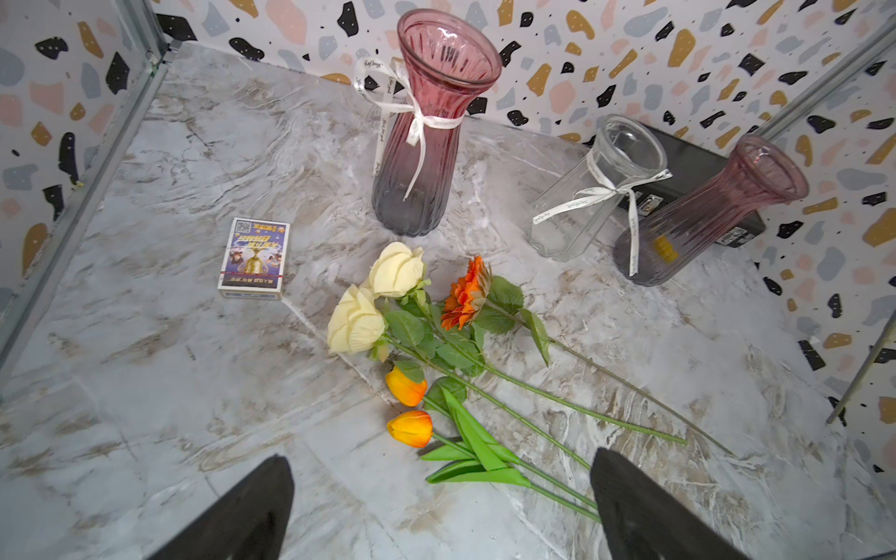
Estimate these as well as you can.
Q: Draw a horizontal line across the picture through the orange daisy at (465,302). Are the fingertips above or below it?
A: below
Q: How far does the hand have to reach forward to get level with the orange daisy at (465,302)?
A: 9.9 inches
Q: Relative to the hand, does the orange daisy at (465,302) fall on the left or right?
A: right
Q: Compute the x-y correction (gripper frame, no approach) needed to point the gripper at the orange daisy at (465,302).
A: 1.0 inches to the right; 3.3 inches down
